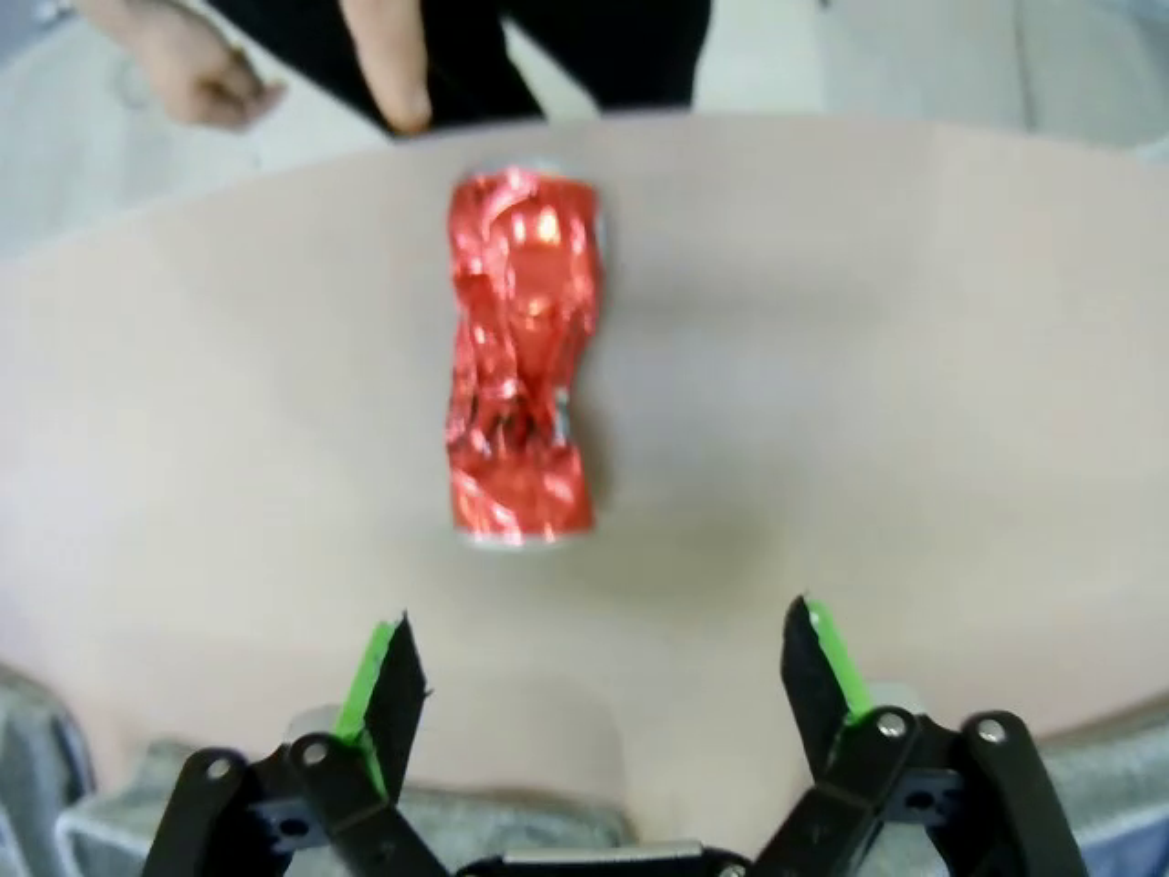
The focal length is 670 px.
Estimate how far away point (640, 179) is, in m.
0.245
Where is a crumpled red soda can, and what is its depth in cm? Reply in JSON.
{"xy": [521, 357], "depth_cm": 21.7}
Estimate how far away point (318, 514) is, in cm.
27.4
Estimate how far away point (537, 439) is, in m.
0.215
